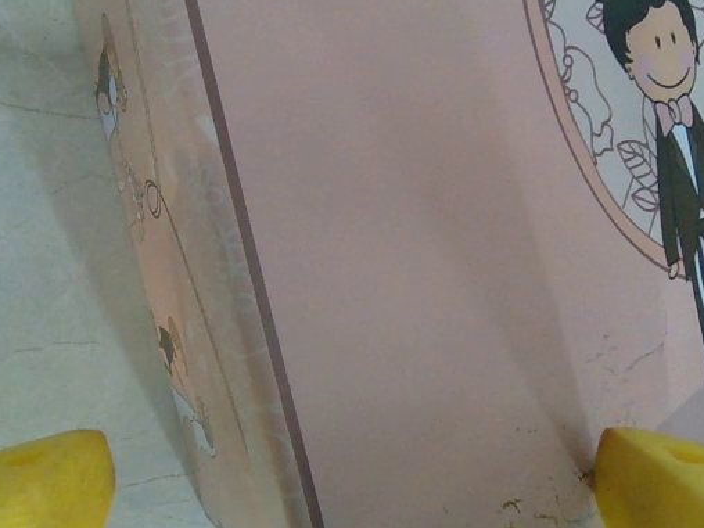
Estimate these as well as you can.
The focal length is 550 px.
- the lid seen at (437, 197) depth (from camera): 3.1 inches
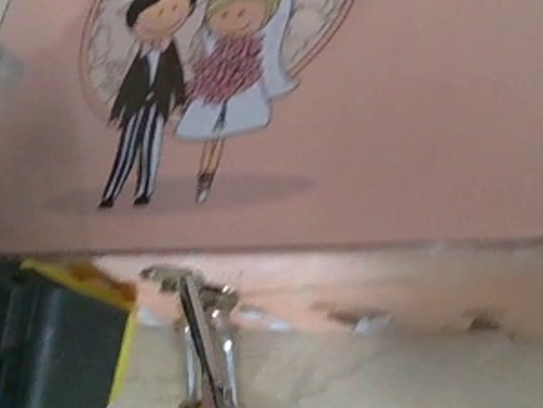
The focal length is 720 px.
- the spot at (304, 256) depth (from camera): 7.6 inches
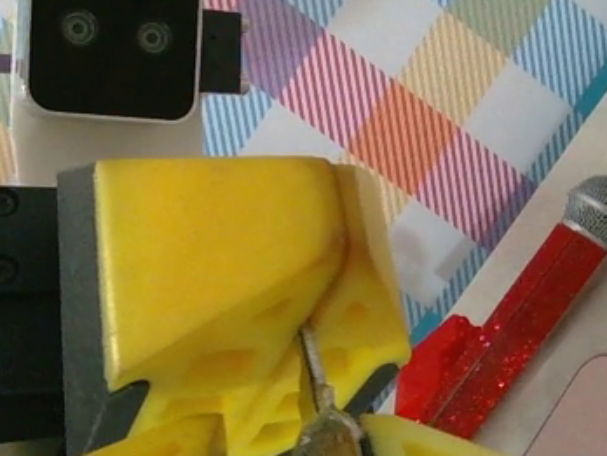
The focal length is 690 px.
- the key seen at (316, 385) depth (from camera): 3.7 inches
